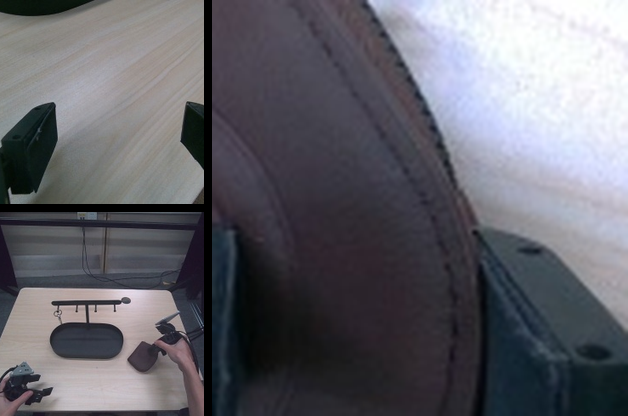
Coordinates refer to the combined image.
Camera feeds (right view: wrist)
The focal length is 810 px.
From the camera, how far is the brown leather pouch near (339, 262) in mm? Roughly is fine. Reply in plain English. Its depth is about 92 mm.
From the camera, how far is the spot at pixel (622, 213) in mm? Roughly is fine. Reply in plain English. Its depth is about 138 mm.
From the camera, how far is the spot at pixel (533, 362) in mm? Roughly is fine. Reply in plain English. Its depth is about 79 mm.
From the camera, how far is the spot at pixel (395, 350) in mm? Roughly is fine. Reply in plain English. Its depth is about 92 mm.
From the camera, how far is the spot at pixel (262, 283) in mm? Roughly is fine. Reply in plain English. Its depth is about 94 mm.
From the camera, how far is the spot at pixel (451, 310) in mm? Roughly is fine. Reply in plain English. Its depth is about 90 mm.
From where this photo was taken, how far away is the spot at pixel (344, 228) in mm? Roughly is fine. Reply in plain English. About 91 mm from the camera.
